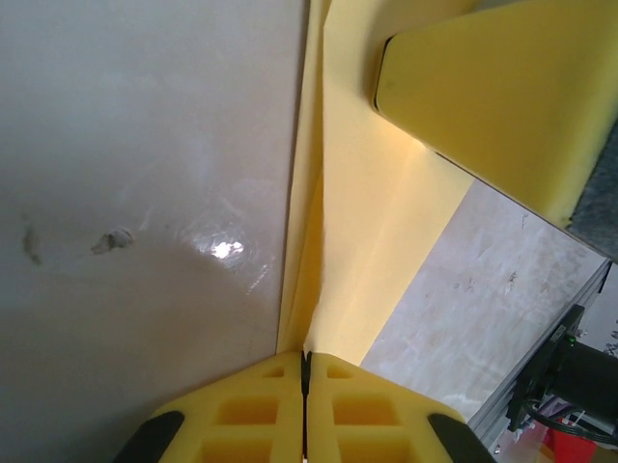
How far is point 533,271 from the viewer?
24.5 centimetres

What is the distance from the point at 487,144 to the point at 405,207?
0.151 feet

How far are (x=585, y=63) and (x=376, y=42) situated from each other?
38 millimetres

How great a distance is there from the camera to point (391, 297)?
119 mm

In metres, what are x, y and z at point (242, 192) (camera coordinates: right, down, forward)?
(-0.011, -0.008, 0.068)

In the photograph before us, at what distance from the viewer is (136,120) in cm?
5.2

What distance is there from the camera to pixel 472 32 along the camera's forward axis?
0.06 m

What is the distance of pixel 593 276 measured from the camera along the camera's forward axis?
49.0 centimetres

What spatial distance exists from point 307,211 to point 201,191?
2.5 centimetres

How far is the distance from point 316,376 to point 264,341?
0.046ft

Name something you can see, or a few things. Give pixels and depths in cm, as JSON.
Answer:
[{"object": "yellow paper", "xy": [377, 222], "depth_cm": 10.0}, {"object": "marbled table", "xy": [146, 146], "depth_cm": 5.4}]

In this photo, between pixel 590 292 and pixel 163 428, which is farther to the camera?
pixel 590 292

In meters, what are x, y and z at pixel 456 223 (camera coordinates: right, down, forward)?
(0.055, -0.004, 0.136)

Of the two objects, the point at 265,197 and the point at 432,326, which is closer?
the point at 265,197

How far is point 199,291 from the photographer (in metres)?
0.07

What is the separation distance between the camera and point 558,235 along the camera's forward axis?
0.26 m

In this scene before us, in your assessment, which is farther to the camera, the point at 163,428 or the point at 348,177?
the point at 348,177

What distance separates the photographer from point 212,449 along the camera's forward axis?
6.0cm
